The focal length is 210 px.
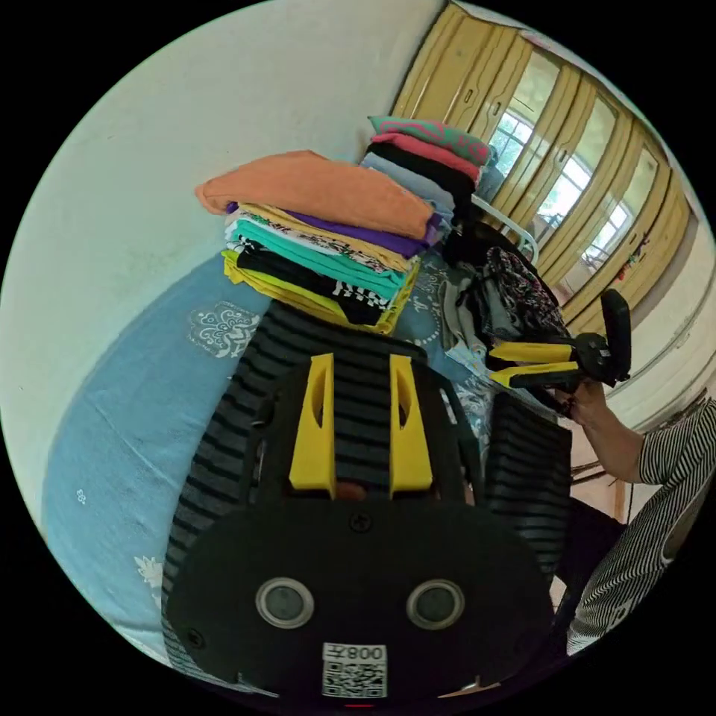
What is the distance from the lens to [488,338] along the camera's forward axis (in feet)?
1.51

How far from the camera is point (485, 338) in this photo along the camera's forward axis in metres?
0.46
